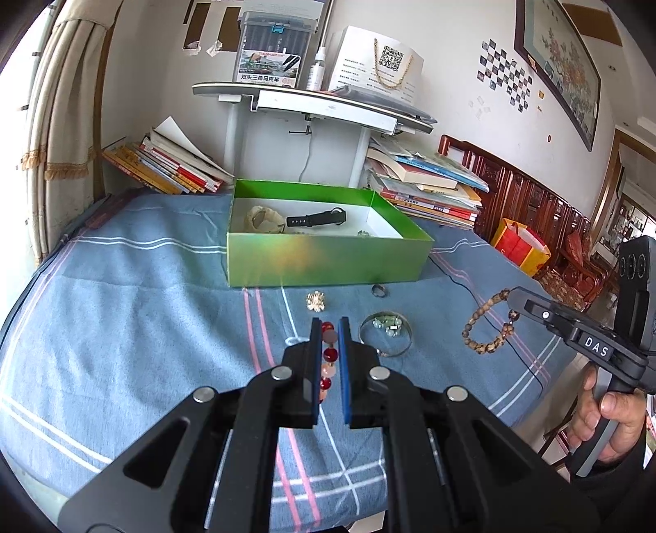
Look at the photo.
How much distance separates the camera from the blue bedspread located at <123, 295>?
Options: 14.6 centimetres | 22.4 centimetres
22.4 centimetres

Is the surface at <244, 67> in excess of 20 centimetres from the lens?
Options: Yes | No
Yes

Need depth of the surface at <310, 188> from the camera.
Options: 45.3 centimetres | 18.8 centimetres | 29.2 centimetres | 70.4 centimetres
45.3 centimetres

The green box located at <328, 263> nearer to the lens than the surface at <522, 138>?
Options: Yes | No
Yes

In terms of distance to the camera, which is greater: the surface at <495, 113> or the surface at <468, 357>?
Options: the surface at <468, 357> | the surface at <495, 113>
the surface at <495, 113>

